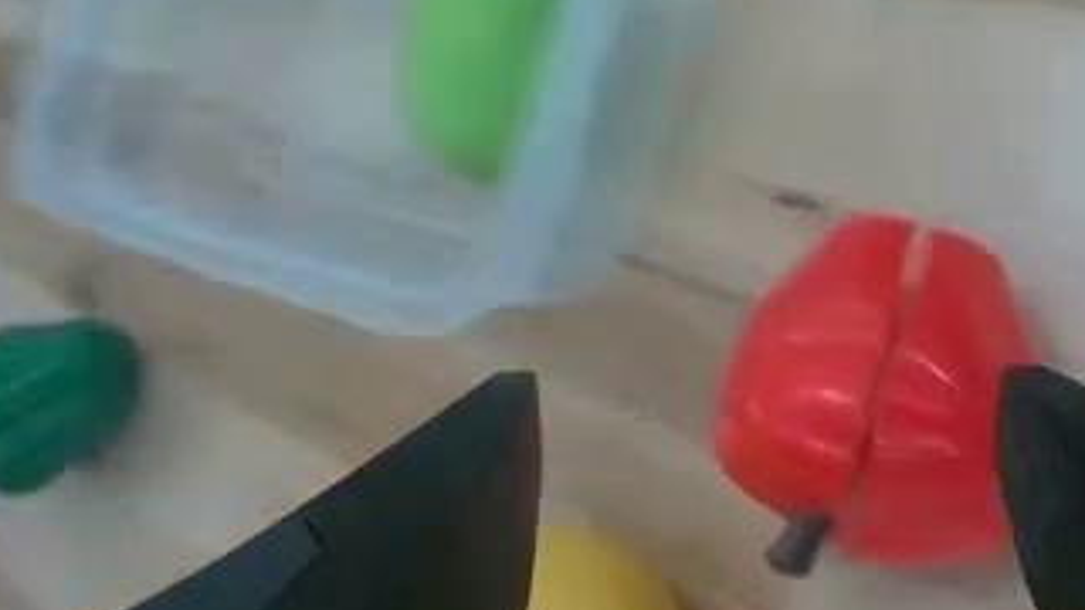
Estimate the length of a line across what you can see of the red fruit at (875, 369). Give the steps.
True size ≈ 6.1 cm
Edge pixels: (853, 556), (894, 213)
Apparent size = √((894 - 853)² + (556 - 213)²) = 345 px
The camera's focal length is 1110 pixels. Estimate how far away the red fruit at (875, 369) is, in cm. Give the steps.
Depth = focal length · true size / apparent size = 1110 · 6.1 / 345 = 19.6 cm
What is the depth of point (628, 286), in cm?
26.4
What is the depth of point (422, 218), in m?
0.300
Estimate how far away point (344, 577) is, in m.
0.065
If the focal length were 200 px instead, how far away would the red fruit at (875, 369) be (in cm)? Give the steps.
Depth = focal length · true size / apparent size = 200 · 6.1 / 345 = 3.5 cm
